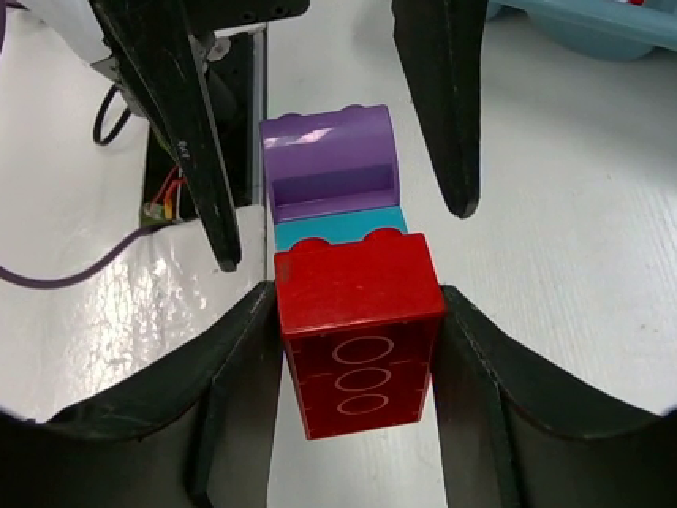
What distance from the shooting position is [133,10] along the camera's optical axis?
0.128 m

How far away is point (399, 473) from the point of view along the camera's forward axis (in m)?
0.407

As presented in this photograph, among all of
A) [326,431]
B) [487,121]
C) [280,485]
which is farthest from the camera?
[487,121]

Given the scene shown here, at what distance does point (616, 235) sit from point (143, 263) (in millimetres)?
388

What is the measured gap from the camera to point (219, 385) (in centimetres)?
8.9

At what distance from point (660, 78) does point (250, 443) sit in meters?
0.436

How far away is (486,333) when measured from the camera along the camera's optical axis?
4.25 inches

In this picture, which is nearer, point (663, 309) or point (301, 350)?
point (301, 350)

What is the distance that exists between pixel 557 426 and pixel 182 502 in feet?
0.139

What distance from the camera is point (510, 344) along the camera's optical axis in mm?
103

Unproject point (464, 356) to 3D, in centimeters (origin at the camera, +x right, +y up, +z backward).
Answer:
(2.0, -1.6, -9.8)

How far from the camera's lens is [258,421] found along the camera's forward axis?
0.116 metres

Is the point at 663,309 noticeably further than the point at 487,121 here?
No

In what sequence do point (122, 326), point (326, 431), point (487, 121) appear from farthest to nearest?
1. point (122, 326)
2. point (487, 121)
3. point (326, 431)

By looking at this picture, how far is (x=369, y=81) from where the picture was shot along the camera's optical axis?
1.759 feet

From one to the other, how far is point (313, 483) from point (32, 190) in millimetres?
442

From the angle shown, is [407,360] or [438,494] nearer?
[407,360]

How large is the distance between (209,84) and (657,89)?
1.164 ft

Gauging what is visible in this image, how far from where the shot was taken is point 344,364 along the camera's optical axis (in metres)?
0.136

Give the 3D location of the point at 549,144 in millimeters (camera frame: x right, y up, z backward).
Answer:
(155, 80, -448)

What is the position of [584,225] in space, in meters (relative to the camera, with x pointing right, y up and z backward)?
(0.167, 0.019, -0.417)

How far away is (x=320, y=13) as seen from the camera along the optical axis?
0.591 meters

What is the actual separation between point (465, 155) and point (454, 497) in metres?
0.082
